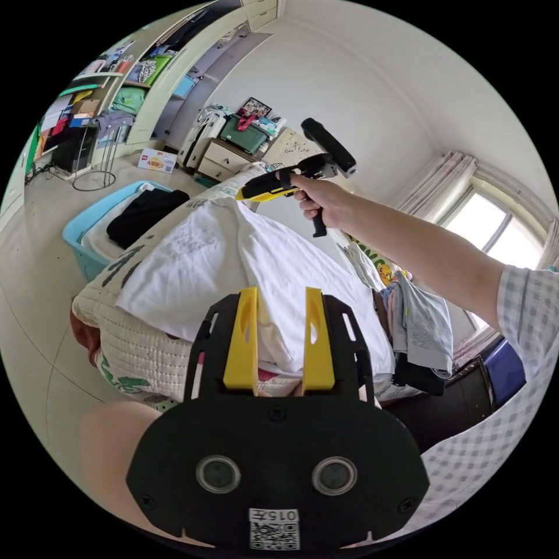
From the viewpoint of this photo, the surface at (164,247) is 18 cm away.
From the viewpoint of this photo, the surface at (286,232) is 43 cm away.
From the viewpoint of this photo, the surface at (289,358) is 20 cm away.
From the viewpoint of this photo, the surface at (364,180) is 219 cm away.
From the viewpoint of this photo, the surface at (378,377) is 38 cm away.
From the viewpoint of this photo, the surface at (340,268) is 56 cm away.
